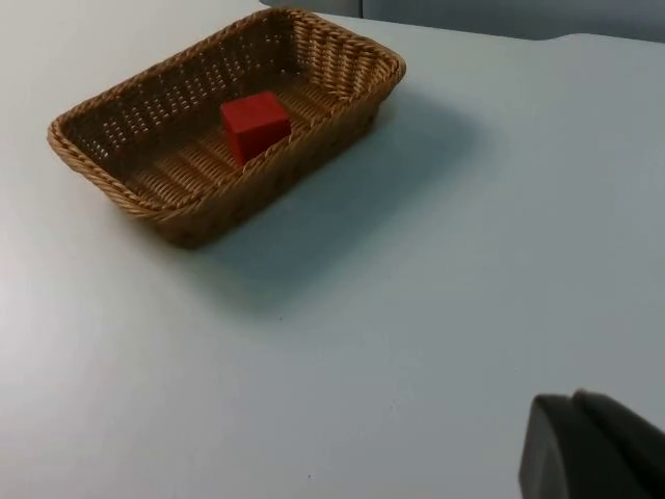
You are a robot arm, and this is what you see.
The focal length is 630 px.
The basket located at (x=281, y=166), length end to end in centimeters? Probably 29 centimeters.
Judging from the image, how far is the basket located at (x=281, y=166) from the cube located at (x=255, y=126) in centimeters? Around 5 centimeters, point to point.
Could you estimate how far the cube located at (x=255, y=126) is from the camera in centimeters? The camera is 55 centimeters from the cube located at (x=255, y=126).
